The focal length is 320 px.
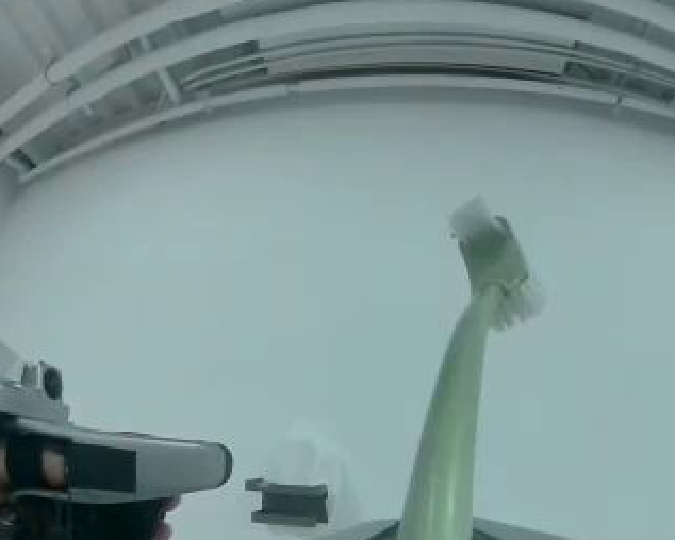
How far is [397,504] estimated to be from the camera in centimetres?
59.6

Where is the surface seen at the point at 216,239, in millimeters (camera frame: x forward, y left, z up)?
(1166, 419, 113)

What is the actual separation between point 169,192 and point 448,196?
111.7 cm

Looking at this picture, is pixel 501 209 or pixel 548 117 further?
pixel 548 117

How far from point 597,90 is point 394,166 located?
106.0 centimetres

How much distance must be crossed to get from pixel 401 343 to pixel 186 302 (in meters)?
0.701

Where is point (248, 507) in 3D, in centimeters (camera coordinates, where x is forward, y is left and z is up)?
(67.9, 26.0, -56.3)

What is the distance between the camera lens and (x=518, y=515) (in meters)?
0.511

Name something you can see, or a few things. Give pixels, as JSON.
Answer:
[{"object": "handle", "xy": [435, 521]}]

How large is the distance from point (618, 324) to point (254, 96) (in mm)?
1690

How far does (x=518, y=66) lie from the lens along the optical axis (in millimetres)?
1268

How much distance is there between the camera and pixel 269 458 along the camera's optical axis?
0.731 meters

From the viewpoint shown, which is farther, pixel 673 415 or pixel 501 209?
pixel 501 209

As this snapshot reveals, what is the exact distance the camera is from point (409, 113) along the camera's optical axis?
132.9 centimetres

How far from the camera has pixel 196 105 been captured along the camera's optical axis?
5.083 ft

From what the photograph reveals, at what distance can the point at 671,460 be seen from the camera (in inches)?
17.73

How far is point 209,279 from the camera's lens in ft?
3.541

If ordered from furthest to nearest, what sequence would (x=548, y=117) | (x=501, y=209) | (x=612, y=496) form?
(x=548, y=117) → (x=501, y=209) → (x=612, y=496)
